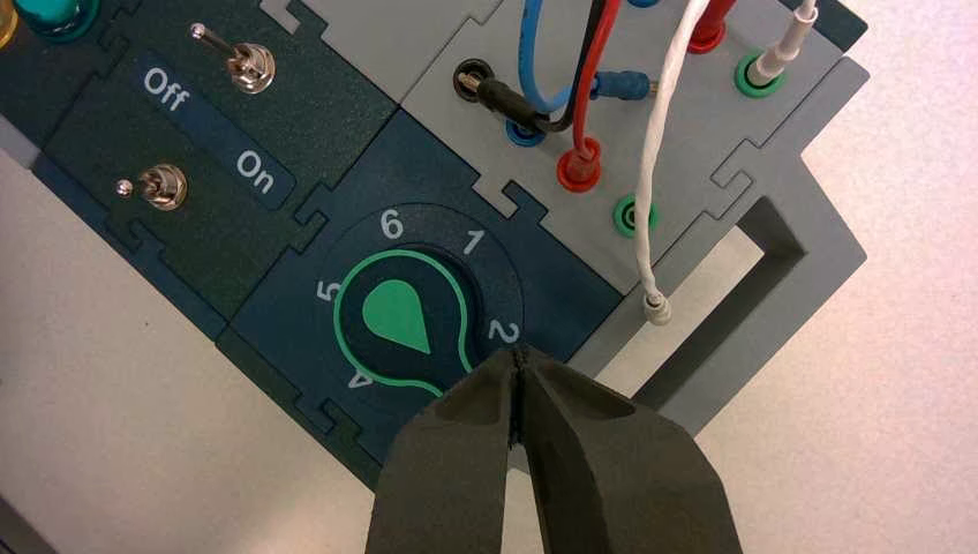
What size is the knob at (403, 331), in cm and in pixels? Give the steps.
True size ~ 4.2 cm
Endpoints: (396, 385), (416, 249)
Size in the image = sqrt((416 - 396)**2 + (385 - 249)**2) = 137 px
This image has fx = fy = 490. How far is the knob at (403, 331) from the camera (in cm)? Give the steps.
Depth = focal length * true size / size in the image = 490 * 4.2 / 137 = 15.0 cm
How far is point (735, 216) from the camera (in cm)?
15.3
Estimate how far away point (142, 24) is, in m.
0.174
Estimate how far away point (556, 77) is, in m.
0.157
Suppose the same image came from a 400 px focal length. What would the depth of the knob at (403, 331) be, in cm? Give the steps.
Depth = focal length * true size / size in the image = 400 * 4.2 / 137 = 12.3 cm
